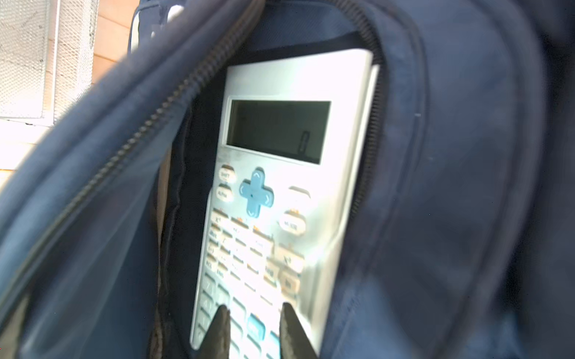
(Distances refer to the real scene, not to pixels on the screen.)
- range pixel (282, 299) to pixel (395, 1): 11.6 cm.
- range pixel (74, 196) to pixel (267, 66): 8.7 cm.
- range pixel (485, 229) to pixel (469, 52): 5.0 cm.
- z offset pixel (485, 229) from pixel (74, 196): 3.0 cm.
